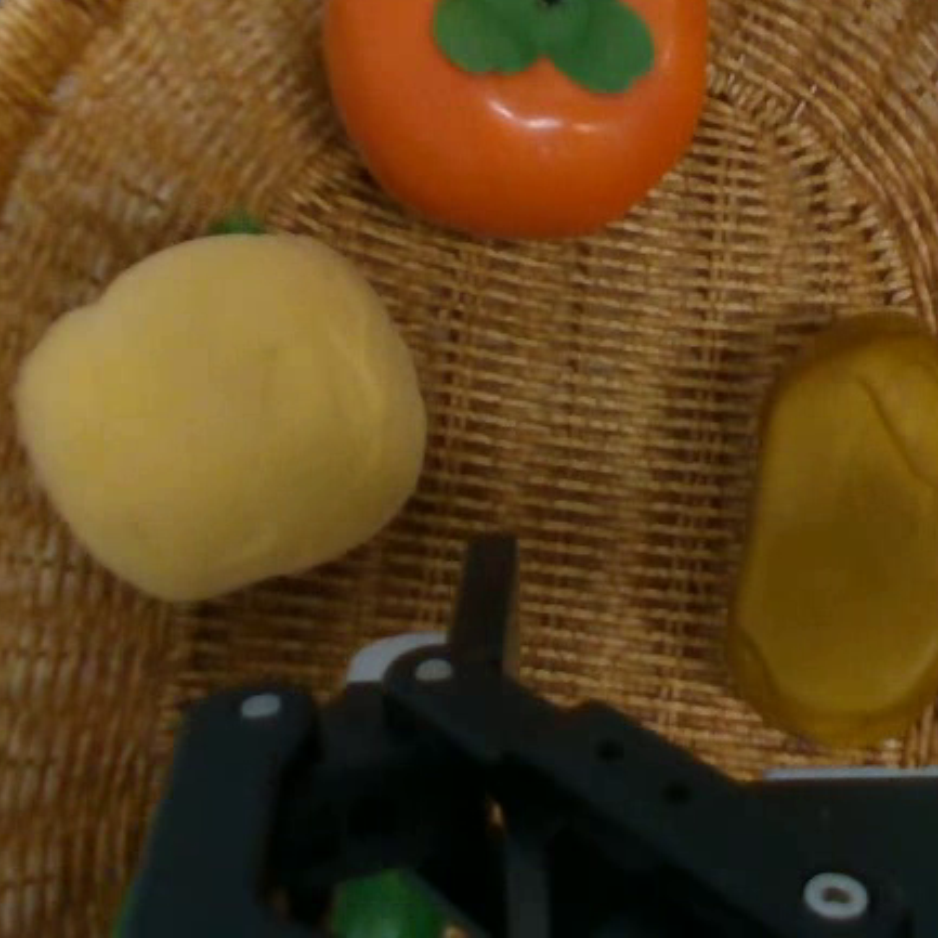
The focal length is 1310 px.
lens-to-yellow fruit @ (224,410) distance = 25 cm
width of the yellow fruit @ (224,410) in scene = 8 cm
